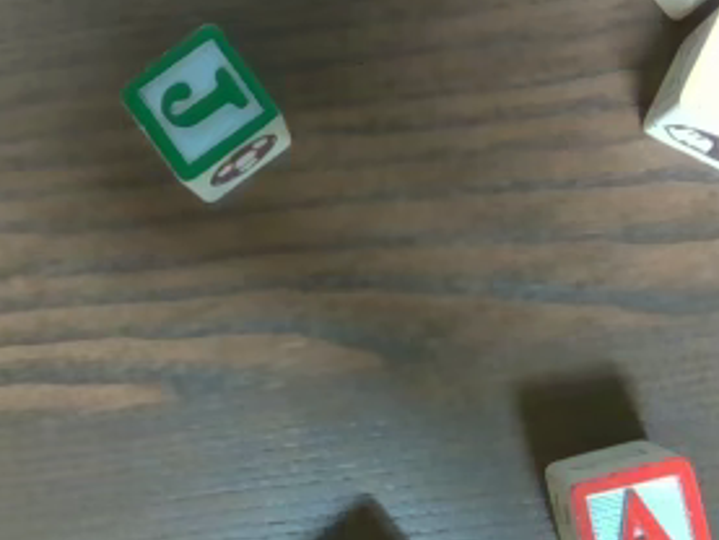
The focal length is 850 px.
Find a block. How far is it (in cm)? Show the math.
Position in the image: (198, 99)
Opposite edges: (158, 152), (254, 81)
Size in pixels = sqrt((254 - 158)**2 + (152 - 81)**2) = 119 px
Actual size ~ 2.9 cm
Depth = focal length * actual size / size in pixels = 850 * 2.9 / 119 = 20.7 cm
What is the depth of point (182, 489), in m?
0.23
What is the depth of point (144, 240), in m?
0.24
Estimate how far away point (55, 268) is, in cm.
23.8
